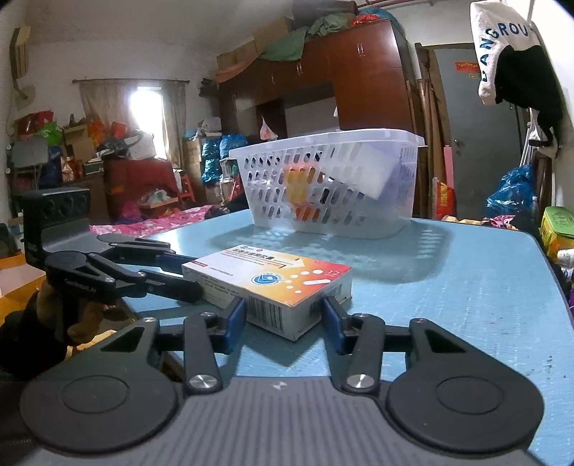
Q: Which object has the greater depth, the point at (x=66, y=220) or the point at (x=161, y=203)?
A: The point at (x=161, y=203)
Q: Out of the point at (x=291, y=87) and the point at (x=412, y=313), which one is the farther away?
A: The point at (x=291, y=87)
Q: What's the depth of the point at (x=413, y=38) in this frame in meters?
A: Roughly 2.14m
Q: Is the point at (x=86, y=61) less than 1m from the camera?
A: Nope
